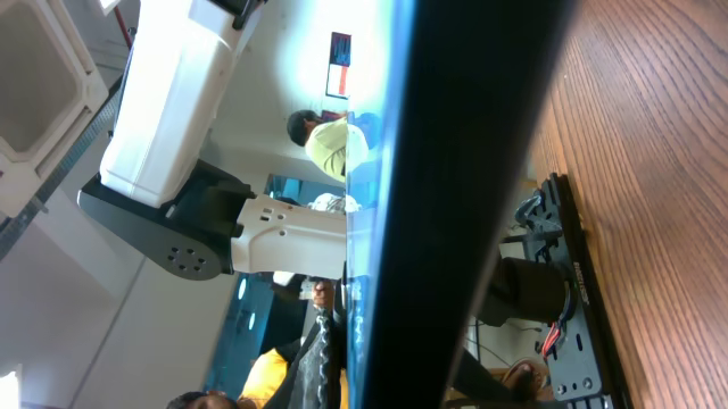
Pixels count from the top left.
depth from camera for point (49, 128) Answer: approx. 195.0 cm
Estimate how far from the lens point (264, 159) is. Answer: approx. 401.6 cm
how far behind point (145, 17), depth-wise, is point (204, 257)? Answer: approx. 9.4 cm
